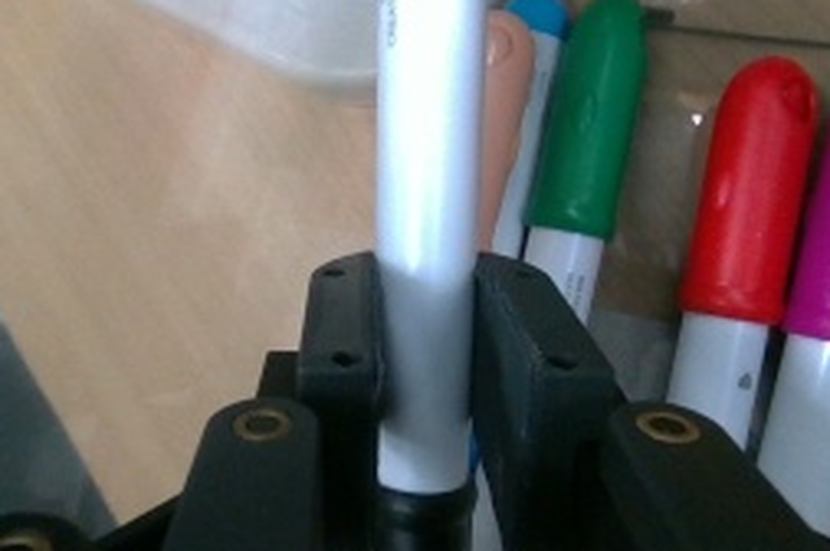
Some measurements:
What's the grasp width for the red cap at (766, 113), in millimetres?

16 millimetres

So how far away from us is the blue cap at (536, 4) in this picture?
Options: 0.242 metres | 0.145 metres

0.145 metres

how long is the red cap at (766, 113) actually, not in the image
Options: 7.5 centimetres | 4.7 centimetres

4.7 centimetres

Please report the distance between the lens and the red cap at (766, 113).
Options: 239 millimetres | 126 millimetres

126 millimetres

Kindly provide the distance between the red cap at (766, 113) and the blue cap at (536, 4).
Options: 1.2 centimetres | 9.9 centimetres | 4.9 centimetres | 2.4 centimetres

4.9 centimetres

